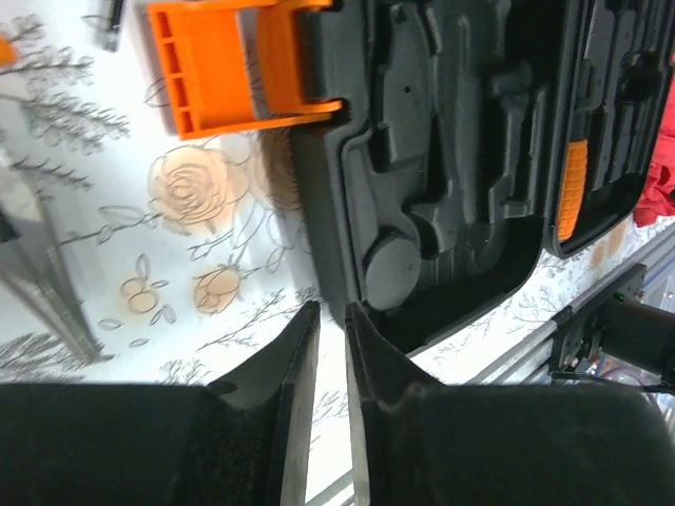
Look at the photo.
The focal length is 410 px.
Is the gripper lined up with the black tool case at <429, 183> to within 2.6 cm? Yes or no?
No.
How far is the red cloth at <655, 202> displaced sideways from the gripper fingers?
31.0 cm right.
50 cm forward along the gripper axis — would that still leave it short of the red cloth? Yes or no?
No.
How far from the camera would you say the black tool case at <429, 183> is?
Around 19.0 cm.
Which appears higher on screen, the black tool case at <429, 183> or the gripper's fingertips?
The black tool case at <429, 183>.
